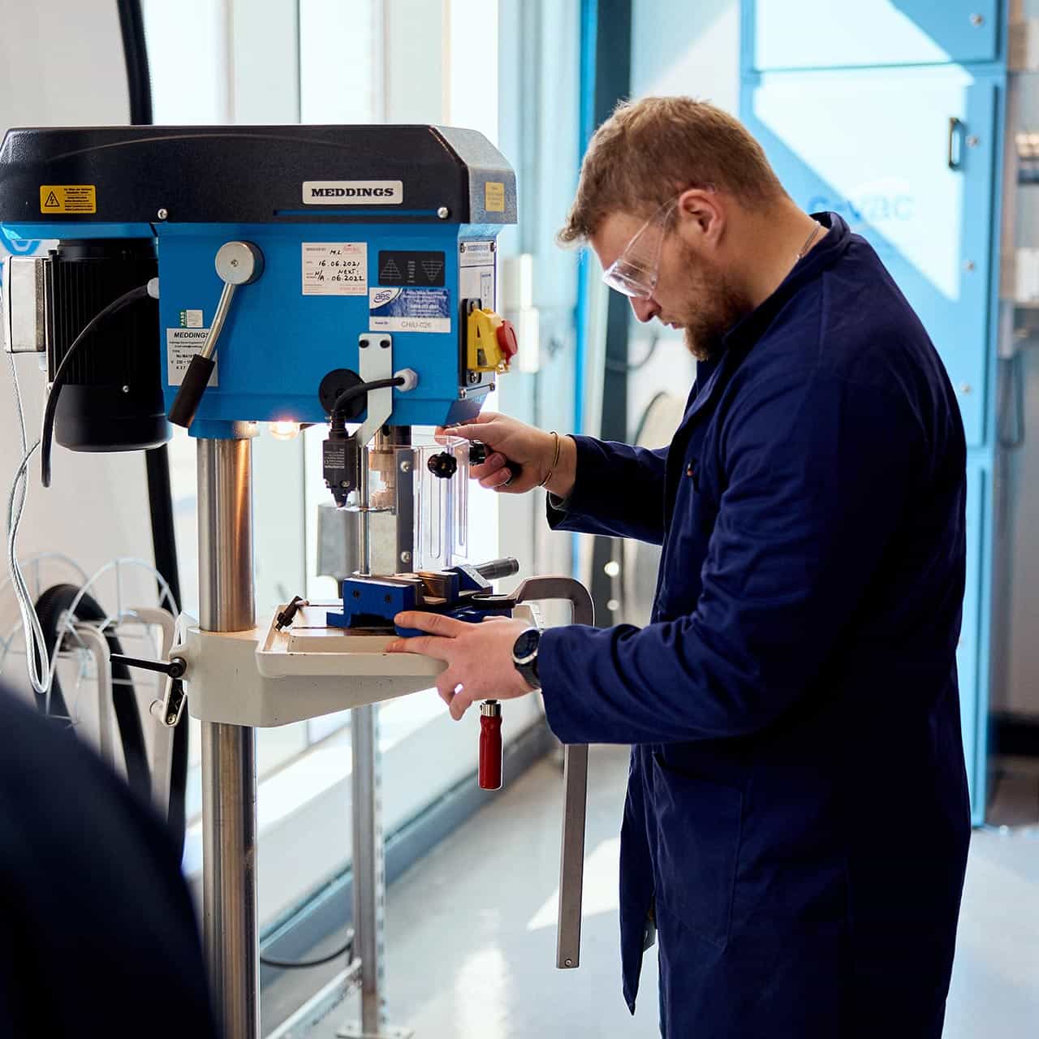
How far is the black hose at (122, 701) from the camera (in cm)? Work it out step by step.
Endpoints: (55, 585), (147, 795)
Actual span ≈ 30.8 cm
Apparent span = √((147 − 55)² + (795 − 585)²) = 229 px
Focal length ≈ 2380 px
Depth = focal length × actual span / apparent span = 2380 × 30.8 / 229 = 320.1 cm
